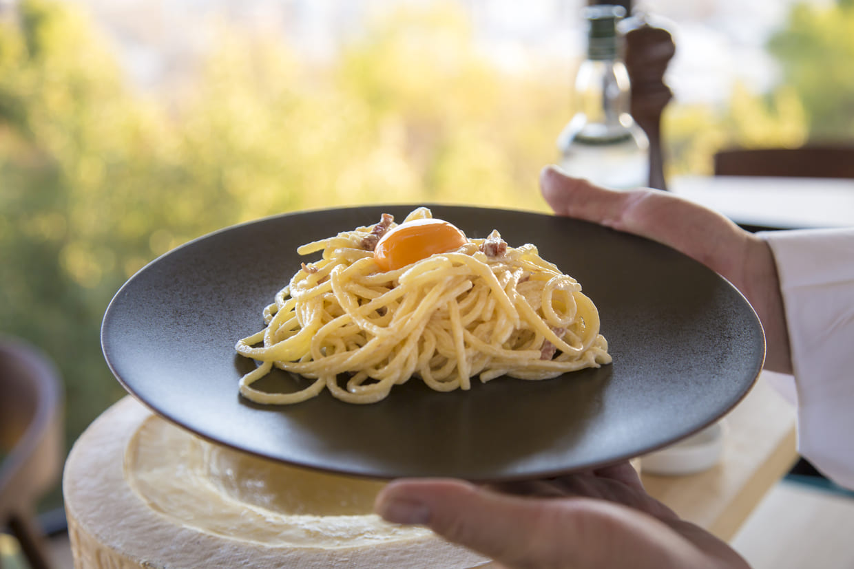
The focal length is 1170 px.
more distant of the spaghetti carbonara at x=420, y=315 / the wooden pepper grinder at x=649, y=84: wooden pepper grinder
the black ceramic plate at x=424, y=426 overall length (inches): 10.8
